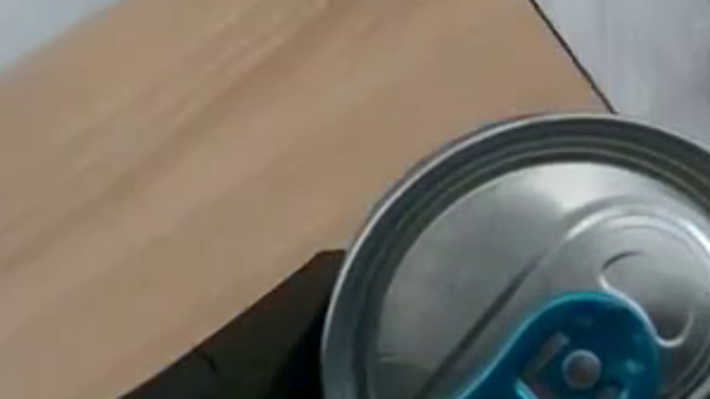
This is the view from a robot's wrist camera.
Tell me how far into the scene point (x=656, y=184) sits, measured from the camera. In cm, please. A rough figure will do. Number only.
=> 7
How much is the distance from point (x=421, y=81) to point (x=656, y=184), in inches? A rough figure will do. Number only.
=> 8
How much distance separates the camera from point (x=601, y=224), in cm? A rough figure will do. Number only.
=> 7
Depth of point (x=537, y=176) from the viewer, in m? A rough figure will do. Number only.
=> 0.07
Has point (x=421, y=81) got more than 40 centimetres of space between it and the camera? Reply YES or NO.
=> NO.
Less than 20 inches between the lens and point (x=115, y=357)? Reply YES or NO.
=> YES.
